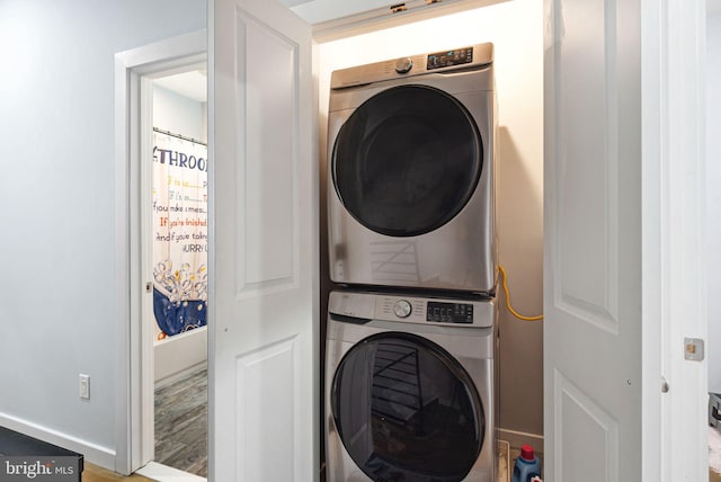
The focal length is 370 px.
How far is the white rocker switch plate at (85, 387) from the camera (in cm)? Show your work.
Edges: (84, 374), (84, 399)
Actual size ≈ 13.9 cm
Size in pixels = 399 − 374 = 25 px
Depth = focal length × actual size / size in pixels = 370 × 13.9 / 25 = 205.7 cm
